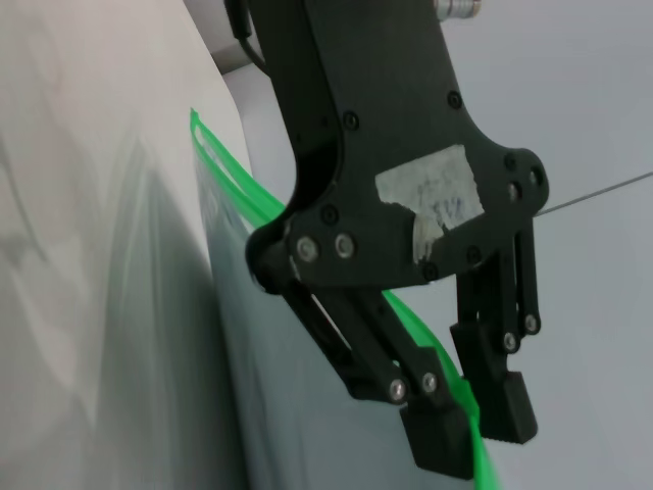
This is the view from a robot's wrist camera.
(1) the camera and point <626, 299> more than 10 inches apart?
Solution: Yes.
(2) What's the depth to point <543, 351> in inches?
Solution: 20.1 inches.
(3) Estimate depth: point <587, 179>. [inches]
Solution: 22.7 inches.
